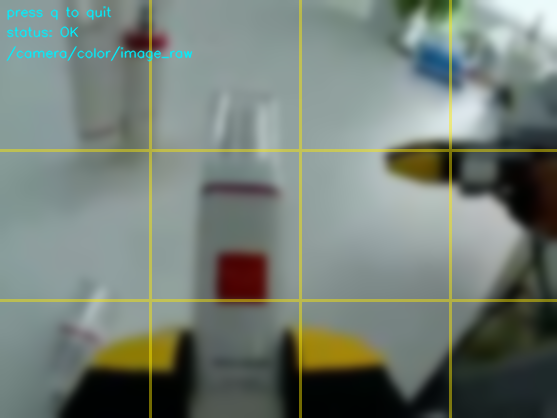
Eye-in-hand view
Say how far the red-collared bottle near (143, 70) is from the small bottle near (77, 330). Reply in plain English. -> The red-collared bottle near (143, 70) and the small bottle near (77, 330) sit about 234 mm from each other.
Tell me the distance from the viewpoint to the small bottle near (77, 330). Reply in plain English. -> The estimated depth of the small bottle near (77, 330) from the camera is 209 mm.
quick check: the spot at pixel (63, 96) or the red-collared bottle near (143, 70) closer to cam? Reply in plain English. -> From the camera's viewpoint, the closer of the spot at pixel (63, 96) and the red-collared bottle near (143, 70) is the red-collared bottle near (143, 70).
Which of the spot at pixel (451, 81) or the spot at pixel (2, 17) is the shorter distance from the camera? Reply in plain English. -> Of the spot at pixel (451, 81) and the spot at pixel (2, 17), the one in front from the camera's view is the spot at pixel (2, 17).
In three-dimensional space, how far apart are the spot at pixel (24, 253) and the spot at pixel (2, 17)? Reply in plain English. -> The spot at pixel (2, 17) lies at a distance from the spot at pixel (24, 253) of about 620 mm.
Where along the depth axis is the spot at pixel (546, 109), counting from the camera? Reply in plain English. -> Relative to the camera, the spot at pixel (546, 109) sits at a depth of 270 mm.
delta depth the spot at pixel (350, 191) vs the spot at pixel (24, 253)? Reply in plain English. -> Behind the spot at pixel (24, 253), at a greater camera distance, sits the spot at pixel (350, 191), by 167 mm.
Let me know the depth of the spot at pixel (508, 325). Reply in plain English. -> The photo places the spot at pixel (508, 325) at a depth of 1223 mm.
